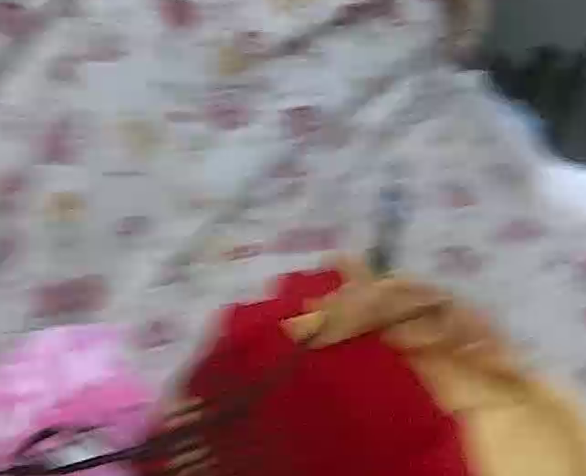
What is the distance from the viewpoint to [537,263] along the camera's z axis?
29.5cm

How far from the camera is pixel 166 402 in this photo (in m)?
0.252

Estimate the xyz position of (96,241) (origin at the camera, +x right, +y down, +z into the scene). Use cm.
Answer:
(-11.8, -0.1, 32.3)

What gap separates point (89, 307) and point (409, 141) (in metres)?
0.249

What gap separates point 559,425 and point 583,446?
0.014 m

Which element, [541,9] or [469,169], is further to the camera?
[541,9]

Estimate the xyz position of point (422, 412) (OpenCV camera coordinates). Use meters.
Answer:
(0.056, 0.072, 0.224)

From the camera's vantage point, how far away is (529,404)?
0.220 m

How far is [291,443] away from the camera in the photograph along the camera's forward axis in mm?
221

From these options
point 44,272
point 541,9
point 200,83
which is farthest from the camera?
point 541,9

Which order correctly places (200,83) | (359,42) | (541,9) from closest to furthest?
(200,83), (359,42), (541,9)

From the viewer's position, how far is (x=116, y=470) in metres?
0.220

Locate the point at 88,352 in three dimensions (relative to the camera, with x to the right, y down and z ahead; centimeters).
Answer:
(-11.4, 6.1, 29.2)

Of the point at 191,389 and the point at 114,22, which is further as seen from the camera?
the point at 114,22

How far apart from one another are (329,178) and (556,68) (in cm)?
21.6

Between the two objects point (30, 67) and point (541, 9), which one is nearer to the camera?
point (30, 67)

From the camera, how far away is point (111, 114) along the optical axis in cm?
32.4

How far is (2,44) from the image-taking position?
0.307 meters

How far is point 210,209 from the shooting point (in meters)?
0.352

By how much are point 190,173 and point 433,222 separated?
0.151m

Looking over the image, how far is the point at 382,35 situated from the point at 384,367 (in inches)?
10.12

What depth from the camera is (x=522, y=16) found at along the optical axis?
1.515ft

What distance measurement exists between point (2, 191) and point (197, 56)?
0.146 m
